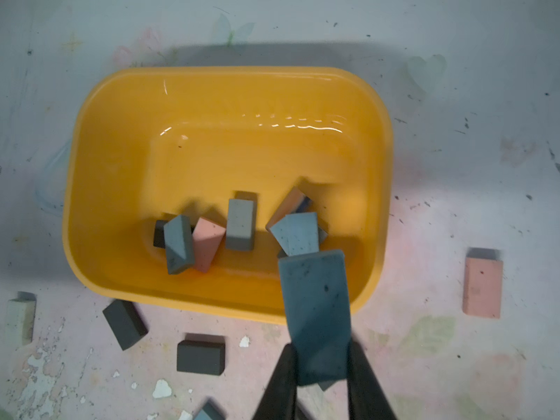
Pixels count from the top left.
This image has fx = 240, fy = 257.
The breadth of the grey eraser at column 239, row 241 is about 3 centimeters.
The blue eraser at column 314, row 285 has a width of 2 centimeters.
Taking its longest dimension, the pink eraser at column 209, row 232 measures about 4 centimeters.
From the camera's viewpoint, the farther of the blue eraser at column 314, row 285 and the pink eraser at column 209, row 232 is the pink eraser.
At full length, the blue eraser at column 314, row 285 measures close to 4 centimeters.
